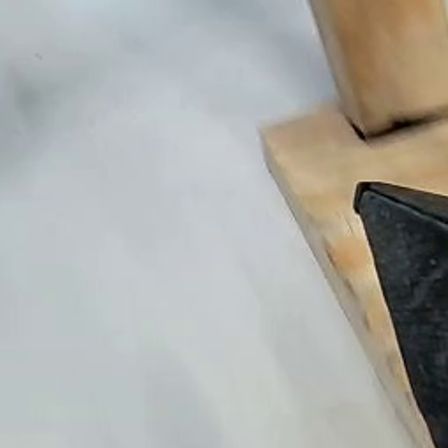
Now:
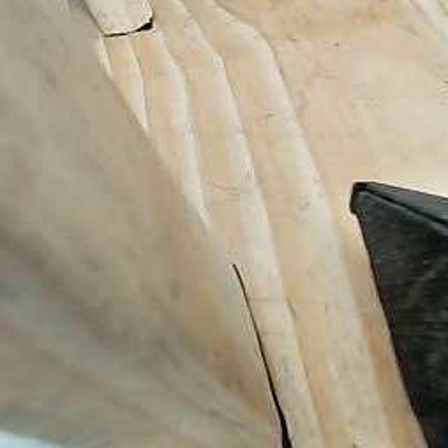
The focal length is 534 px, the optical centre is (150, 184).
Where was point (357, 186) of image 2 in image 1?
on the gripper
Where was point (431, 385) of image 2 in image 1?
on the gripper
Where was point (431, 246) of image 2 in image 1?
on the gripper
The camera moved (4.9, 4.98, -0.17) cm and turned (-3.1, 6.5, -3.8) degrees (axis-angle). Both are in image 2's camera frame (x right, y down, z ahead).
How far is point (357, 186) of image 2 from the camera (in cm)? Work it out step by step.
In image 1: it moves with the camera, so can't triangulate
Depth by eye ≈ 9.2 cm
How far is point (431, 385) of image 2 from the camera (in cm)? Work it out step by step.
In image 1: it moves with the camera, so can't triangulate
Depth by eye ≈ 7.1 cm
